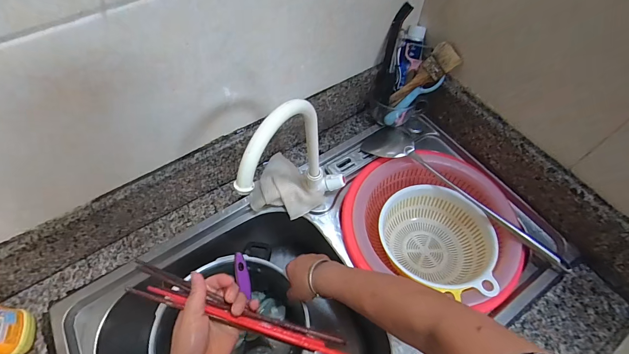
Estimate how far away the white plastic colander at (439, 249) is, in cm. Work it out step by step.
Endpoints: (379, 239), (498, 239)
Physical size ≈ 23.0 cm
Apparent size = 498 - 379 = 119 px
Focal length ≈ 320 px
Distance from the camera = focal length * physical size / apparent size = 320 * 23.0 / 119 = 61.8 cm
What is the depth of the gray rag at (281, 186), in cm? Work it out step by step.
Endpoints: (270, 158), (322, 203)
Physical size ≈ 13.4 cm
Apparent size = sqrt((322 - 270)^2 + (203 - 158)^2) = 69 px
Distance from the camera = focal length * physical size / apparent size = 320 * 13.4 / 69 = 62.1 cm
